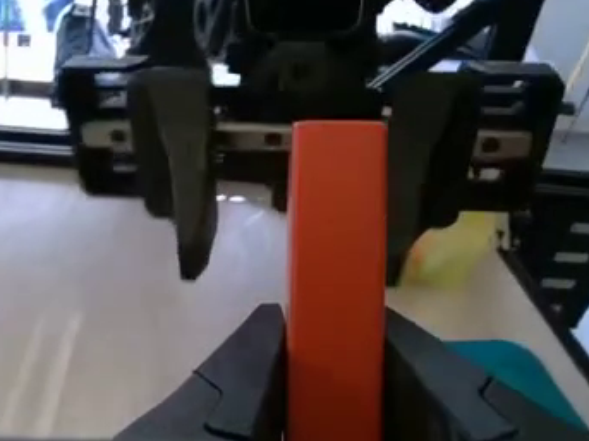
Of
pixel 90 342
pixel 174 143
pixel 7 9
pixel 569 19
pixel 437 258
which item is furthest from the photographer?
pixel 569 19

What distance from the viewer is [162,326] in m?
0.43

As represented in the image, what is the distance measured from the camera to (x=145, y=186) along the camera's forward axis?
21.0 cm

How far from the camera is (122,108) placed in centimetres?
21.6

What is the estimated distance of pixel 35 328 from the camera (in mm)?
403

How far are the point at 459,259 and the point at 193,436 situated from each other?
479mm

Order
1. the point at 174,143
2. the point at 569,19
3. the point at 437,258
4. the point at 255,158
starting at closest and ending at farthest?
the point at 174,143
the point at 255,158
the point at 437,258
the point at 569,19

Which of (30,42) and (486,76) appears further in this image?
(30,42)

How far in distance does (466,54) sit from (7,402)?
586 mm

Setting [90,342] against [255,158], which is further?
[90,342]

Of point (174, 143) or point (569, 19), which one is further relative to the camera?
point (569, 19)

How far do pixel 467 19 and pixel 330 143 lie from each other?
59.5 centimetres

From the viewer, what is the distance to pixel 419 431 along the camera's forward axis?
0.07 m

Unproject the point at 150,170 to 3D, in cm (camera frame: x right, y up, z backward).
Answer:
(-5.4, 1.9, -20.6)

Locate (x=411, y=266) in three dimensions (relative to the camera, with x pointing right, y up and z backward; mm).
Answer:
(105, -43, -515)

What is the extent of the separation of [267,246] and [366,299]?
0.46 metres

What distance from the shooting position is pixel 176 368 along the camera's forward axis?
1.287 feet

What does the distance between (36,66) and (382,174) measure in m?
3.41

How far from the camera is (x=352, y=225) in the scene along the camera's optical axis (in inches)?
3.47

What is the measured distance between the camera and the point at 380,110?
21.3 cm

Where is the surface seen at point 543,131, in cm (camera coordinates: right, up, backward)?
(8.9, 3.2, -20.7)

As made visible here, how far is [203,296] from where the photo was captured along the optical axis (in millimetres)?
467

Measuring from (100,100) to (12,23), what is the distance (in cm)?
335.3
